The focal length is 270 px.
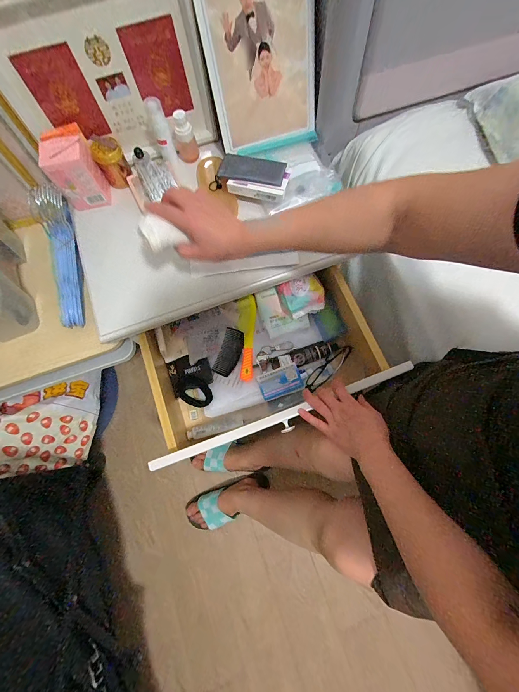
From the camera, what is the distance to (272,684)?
67.4 cm

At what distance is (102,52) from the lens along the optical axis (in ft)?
1.387

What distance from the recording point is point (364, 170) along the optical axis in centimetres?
55.1

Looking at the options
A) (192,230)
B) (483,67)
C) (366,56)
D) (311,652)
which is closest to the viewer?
(192,230)

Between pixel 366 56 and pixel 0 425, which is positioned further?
pixel 0 425

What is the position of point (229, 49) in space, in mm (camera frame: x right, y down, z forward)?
(-47, -473, 437)

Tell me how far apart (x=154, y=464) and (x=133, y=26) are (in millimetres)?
664

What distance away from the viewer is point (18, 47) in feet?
1.289

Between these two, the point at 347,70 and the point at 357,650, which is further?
the point at 357,650

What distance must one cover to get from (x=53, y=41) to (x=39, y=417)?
2.130 feet

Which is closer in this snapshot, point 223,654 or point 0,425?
point 0,425

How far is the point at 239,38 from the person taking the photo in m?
0.432

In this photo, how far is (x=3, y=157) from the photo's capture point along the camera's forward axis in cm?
50.3

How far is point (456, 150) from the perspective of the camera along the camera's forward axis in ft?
1.750

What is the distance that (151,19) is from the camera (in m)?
0.401

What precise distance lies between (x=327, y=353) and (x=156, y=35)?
1.973 feet

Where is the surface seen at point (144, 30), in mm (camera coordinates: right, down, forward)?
(-173, -472, 410)

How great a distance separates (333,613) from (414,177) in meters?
0.984

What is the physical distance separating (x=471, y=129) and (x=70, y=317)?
855 mm

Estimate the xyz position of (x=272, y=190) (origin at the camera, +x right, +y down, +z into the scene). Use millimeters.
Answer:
(22, -274, 484)

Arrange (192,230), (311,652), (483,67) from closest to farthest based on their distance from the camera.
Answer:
1. (192,230)
2. (483,67)
3. (311,652)

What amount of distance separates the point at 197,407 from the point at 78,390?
308 millimetres

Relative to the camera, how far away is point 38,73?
42.0cm
